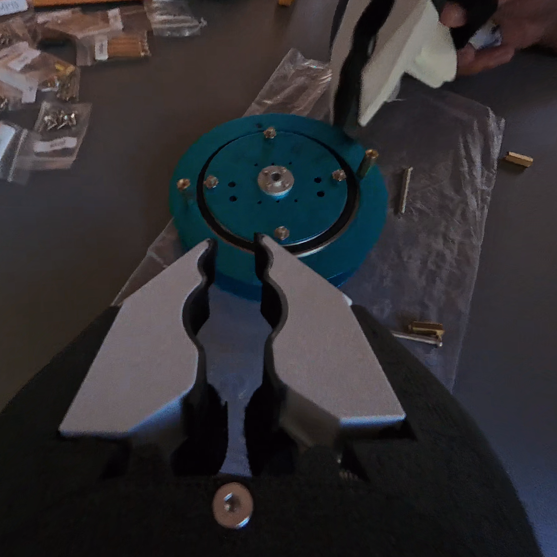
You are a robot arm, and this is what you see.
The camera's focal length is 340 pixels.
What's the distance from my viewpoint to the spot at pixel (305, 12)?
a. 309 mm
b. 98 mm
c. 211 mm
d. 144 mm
a
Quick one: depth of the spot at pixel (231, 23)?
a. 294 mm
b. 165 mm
a
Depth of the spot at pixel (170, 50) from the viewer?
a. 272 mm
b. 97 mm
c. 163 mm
a
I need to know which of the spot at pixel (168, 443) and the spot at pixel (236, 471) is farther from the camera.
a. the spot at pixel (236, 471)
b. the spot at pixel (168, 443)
a
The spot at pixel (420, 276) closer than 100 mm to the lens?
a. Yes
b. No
b
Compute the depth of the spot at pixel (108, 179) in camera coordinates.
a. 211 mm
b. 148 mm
a
